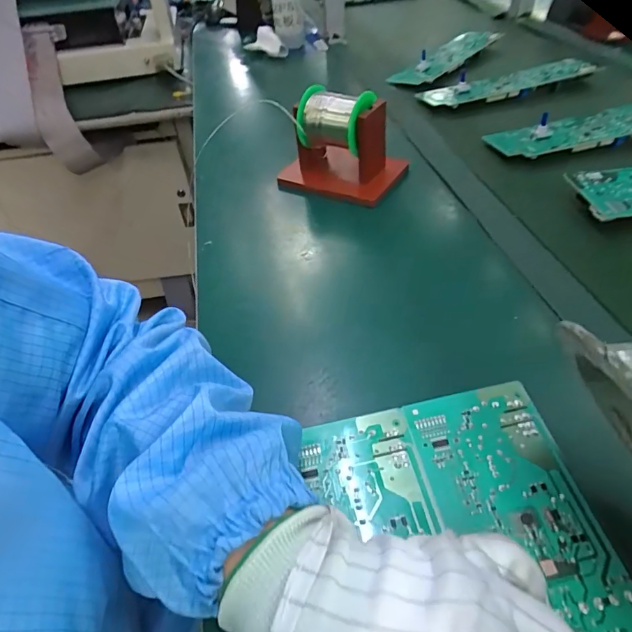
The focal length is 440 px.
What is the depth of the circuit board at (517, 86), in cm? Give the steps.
Endpoints: (424, 103), (597, 66)
True size ≈ 27.3 cm
Apparent size = sqrt((597 - 424)^2 + (103 - 66)^2) = 177 px
Distance from the camera = focal length * true size / apparent size = 440 * 27.3 / 177 = 67.9 cm
